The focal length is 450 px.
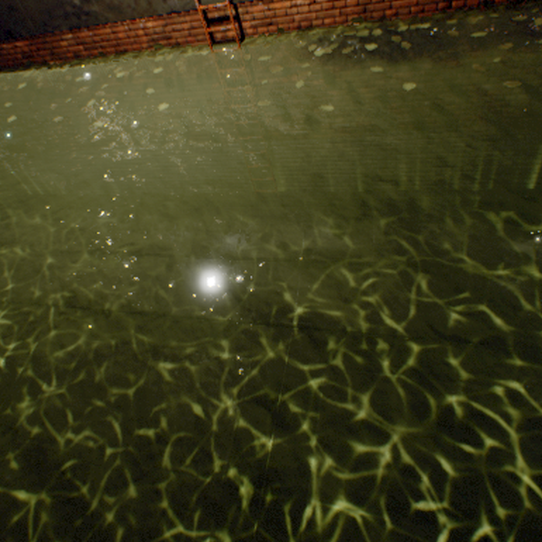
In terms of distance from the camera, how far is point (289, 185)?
8.40 metres

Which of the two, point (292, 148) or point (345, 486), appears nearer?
point (345, 486)

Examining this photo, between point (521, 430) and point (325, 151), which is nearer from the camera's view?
point (521, 430)

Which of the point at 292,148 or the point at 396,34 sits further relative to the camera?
the point at 292,148

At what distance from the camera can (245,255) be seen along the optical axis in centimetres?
855

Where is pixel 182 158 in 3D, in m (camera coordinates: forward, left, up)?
(8.35, 1.71, 2.17)

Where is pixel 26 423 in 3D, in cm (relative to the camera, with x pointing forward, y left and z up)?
(787, 428, -261)

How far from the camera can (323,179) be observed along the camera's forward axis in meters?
8.13

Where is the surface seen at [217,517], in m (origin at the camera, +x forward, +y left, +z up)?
(6.44, 0.76, -3.33)

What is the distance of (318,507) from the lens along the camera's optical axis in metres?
6.33

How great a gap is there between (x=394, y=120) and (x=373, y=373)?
3.92 m

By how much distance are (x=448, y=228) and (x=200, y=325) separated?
465 cm

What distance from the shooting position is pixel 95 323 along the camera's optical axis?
8787mm

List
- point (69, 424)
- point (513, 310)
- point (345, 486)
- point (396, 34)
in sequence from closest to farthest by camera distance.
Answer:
point (396, 34) → point (345, 486) → point (513, 310) → point (69, 424)

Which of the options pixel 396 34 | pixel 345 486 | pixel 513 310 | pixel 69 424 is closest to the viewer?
pixel 396 34

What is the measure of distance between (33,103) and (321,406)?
7.35 metres

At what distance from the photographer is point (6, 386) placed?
8310mm

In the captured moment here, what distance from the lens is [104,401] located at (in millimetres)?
7940

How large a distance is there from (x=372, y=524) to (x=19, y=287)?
815 cm

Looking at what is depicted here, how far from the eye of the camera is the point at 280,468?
661 cm

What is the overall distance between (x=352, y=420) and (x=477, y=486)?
68.1 inches

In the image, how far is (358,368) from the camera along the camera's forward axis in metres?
7.30

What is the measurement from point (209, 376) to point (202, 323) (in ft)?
3.28
